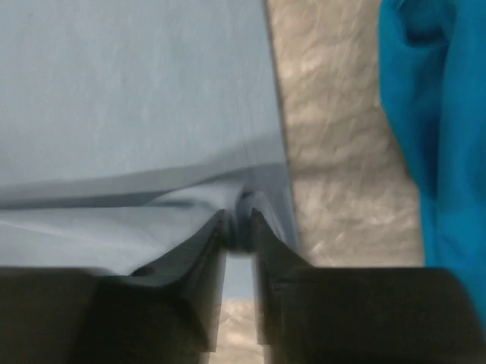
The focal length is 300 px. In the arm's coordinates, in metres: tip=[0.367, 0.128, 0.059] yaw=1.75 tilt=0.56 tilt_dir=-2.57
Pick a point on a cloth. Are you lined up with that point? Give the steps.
Cloth: pixel (433, 48)
Going straight down, the gripper lands at: (258, 185)
Gap right in the image ≈ 0.078 m
Gap up in the image ≈ 0.077 m
Image right, in the arm's axes = (cos(yaw), sin(yaw)) = (cos(1.75), sin(1.75)) = (-0.178, 0.984)
Image up, in the arm's axes = (-sin(yaw), cos(yaw)) = (-0.984, -0.178)
Move = gap right × image right + gap up × image up = 0.078 × (-0.178, 0.984) + 0.077 × (-0.984, -0.178) = (-0.090, 0.063) m
New position = tip + move = (0.367, 0.128) + (-0.090, 0.063) = (0.277, 0.191) m
Distance to move = √((-0.090)² + 0.063²) = 0.110 m
Lined up (within 0.02 m)? 0.110 ≥ 0.02, so no
